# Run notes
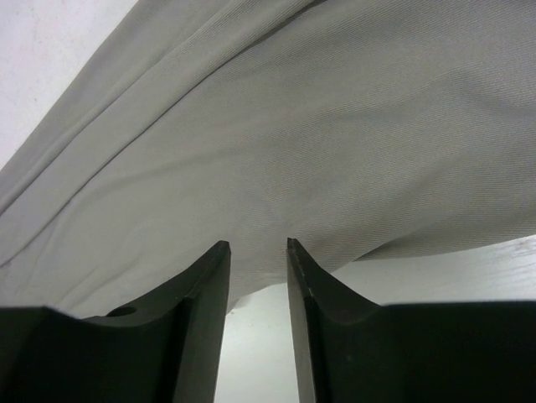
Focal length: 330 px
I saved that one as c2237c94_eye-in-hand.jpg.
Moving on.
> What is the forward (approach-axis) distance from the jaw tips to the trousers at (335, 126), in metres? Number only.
0.084
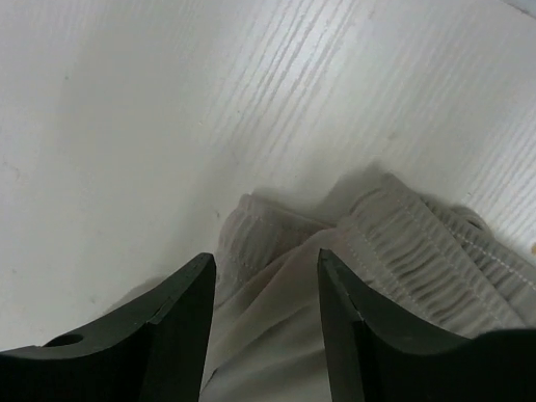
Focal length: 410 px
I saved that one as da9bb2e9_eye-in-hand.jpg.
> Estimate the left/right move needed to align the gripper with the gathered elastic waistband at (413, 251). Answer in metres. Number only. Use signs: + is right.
+0.059
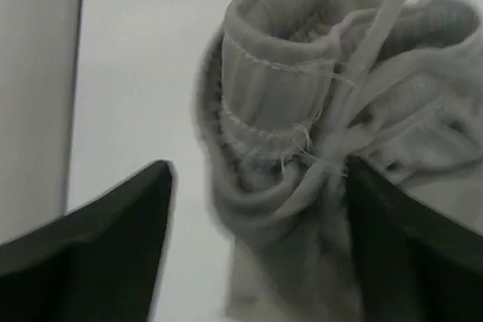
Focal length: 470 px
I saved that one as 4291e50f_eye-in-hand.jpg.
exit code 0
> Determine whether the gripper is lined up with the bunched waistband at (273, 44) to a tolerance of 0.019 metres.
no
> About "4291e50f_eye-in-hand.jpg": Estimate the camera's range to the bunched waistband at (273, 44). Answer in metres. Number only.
0.137
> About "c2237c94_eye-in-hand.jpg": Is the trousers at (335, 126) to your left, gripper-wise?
no
